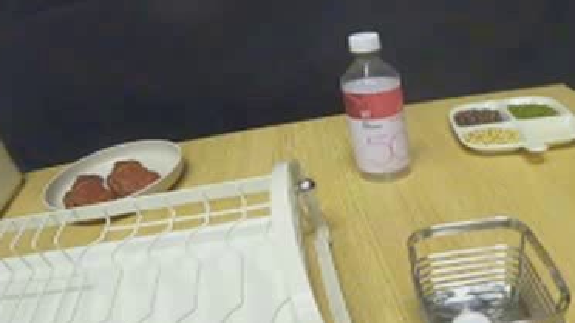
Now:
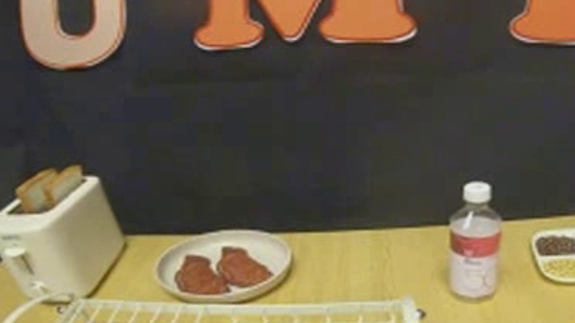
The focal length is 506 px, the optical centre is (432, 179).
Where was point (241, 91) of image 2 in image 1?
[123, 1]
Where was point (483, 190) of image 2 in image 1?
[370, 39]
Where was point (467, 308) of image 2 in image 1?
[378, 188]
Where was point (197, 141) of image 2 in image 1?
[84, 63]
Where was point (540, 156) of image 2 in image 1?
[447, 31]
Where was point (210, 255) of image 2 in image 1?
[102, 172]
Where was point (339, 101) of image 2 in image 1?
out of view
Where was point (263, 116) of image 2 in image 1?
[147, 25]
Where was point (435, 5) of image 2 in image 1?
out of view
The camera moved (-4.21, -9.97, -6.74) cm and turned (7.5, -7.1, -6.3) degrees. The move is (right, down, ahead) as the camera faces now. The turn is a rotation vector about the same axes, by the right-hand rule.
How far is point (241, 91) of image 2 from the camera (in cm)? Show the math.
Match in image 1: (123, 1)
Lens distortion: too large to triangulate
Depth: about 76.4 cm
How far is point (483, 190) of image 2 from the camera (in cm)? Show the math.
Match in image 1: (370, 39)
Lens distortion: too large to triangulate
Depth: about 56.4 cm
